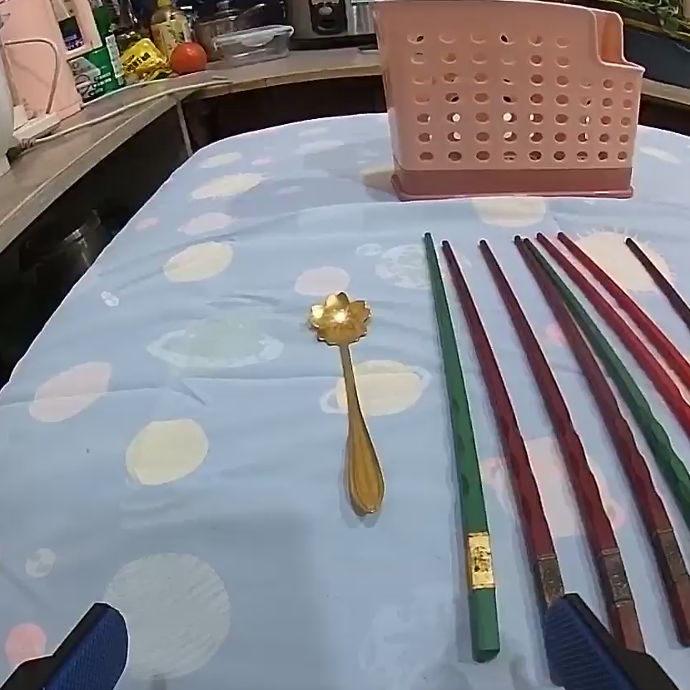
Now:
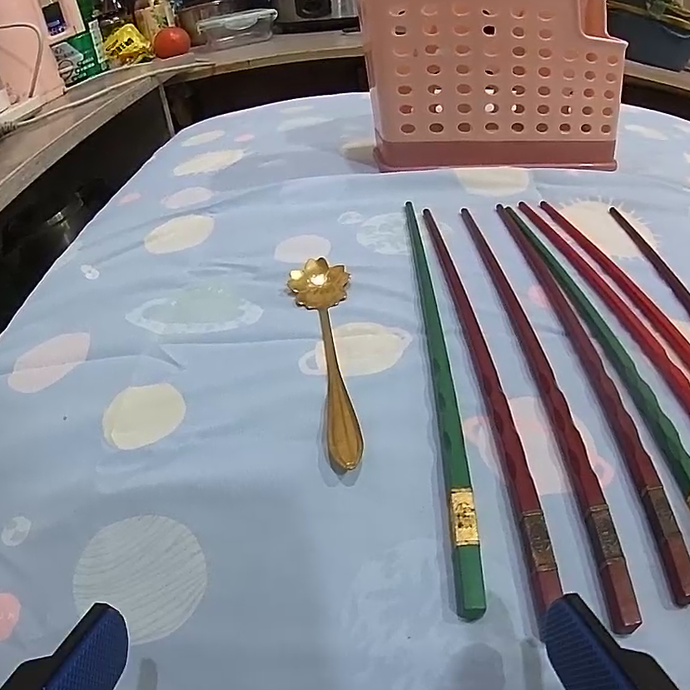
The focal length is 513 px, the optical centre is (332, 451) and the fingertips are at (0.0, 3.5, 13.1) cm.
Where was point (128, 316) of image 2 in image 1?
[149, 348]
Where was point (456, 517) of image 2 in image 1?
[473, 561]
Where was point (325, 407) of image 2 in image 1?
[345, 448]
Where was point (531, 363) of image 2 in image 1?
[548, 404]
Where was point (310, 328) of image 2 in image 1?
[331, 365]
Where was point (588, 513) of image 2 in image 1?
[600, 556]
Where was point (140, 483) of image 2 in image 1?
[163, 520]
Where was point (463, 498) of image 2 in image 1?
[479, 542]
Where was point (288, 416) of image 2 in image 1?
[309, 456]
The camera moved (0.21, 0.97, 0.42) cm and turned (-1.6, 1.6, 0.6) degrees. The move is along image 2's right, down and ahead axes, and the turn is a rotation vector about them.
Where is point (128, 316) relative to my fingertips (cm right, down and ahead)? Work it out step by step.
In image 1: (149, 348)
Lens distortion: too large to triangulate
Depth by eye ≈ 24.1 cm
Right of the camera ≈ -10.4 cm
Down from the camera ≈ -6.9 cm
Offset = (right, down, depth) - fingertips = (-10.4, -6.9, 24.1) - (0.0, 3.5, 13.1) = (-10.4, -10.4, 11.0) cm
Is that point where the fingertips would close? no
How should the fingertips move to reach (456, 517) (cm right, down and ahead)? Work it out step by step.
In image 1: (473, 561)
Lens distortion: too large to triangulate
Depth by eye ≈ 14.7 cm
Right of the camera = (x - centre x) · depth / focal length = (456 - 332) · 14.7 / 513 = 3.6 cm
Down from the camera = (y - centre y) · depth / focal length = (517 - 451) · 14.7 / 513 = 1.9 cm
Offset = (right, down, depth) - fingertips = (3.6, 1.9, 14.7) - (0.0, 3.5, 13.1) = (3.6, -1.6, 1.6) cm
Is that point where the fingertips would close? no
